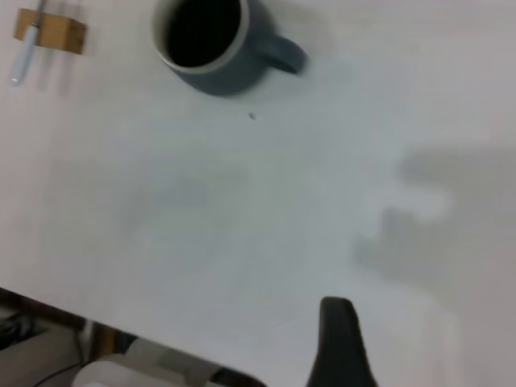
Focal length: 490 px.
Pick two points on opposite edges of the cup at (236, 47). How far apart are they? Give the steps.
True size ≈ 12.3 cm
Edges: (156, 47), (298, 47)
Size in pixels = 298 − 156 = 142 px
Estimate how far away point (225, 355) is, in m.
0.482
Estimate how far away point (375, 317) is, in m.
0.448
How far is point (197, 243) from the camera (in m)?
0.490
